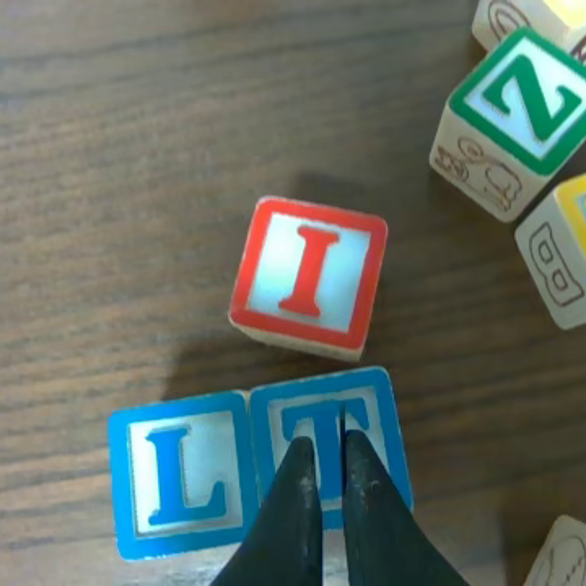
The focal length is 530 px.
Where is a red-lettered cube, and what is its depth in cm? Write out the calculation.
Pixel: (314, 249)
Edges: (241, 262), (375, 291)
Size in pixels = sqrt((375 - 241)**2 + (291 - 262)**2) = 137 px
True size ~ 3.0 cm
Distance from the camera = focal length * true size / size in pixels = 530 * 3.0 / 137 = 11.6 cm
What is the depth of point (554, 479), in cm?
13.2
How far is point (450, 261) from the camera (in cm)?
14.6
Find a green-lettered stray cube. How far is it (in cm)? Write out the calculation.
Pixel: (533, 100)
Edges: (468, 78), (564, 162)
Size in pixels = sqrt((564 - 468)**2 + (162 - 78)**2) = 128 px
True size ~ 3.0 cm
Distance from the camera = focal length * true size / size in pixels = 530 * 3.0 / 128 = 12.4 cm
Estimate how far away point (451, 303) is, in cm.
14.3
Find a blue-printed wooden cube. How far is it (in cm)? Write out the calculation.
Pixel: (184, 494)
Edges: (172, 402), (191, 549)
Size in pixels = sqrt((191 - 172)**2 + (549 - 402)**2) = 148 px
True size ~ 2.9 cm
Distance from the camera = focal length * true size / size in pixels = 530 * 2.9 / 148 = 10.4 cm
